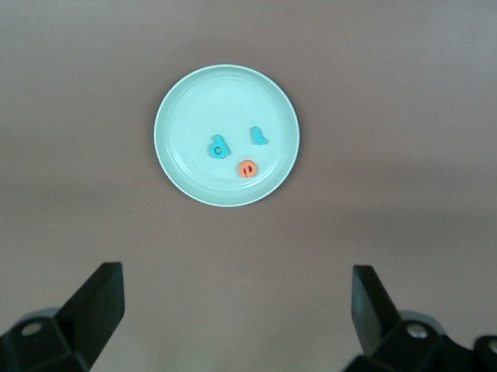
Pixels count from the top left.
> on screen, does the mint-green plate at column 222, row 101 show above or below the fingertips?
above
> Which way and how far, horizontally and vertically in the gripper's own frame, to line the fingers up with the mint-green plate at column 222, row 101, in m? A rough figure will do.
0.05 to the left and 0.06 up
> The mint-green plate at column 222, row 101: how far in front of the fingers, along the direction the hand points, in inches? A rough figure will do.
15
